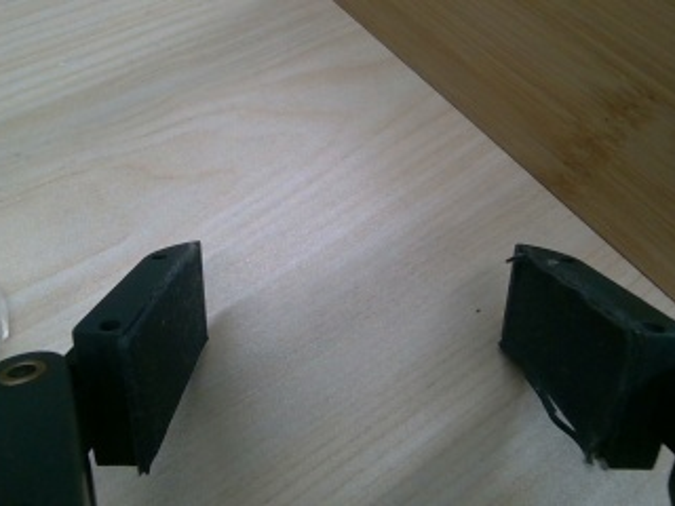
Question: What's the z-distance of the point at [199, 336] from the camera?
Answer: Approximately 9.2 centimetres.

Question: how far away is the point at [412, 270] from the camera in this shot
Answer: Roughly 11.5 centimetres.

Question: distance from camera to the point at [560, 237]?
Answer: 12.1 centimetres from the camera.

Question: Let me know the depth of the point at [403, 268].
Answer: Roughly 11.5 centimetres.

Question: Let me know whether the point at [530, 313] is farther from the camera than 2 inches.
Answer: Yes

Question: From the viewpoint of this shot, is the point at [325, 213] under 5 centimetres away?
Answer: No

